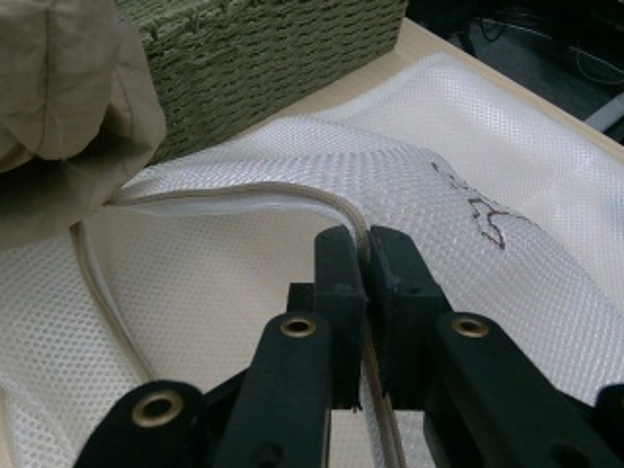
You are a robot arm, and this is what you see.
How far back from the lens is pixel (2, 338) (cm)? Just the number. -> 20.9
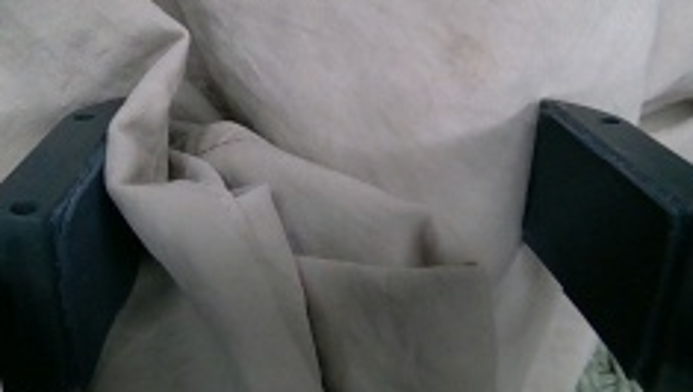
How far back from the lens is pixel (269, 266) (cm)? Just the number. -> 8.4
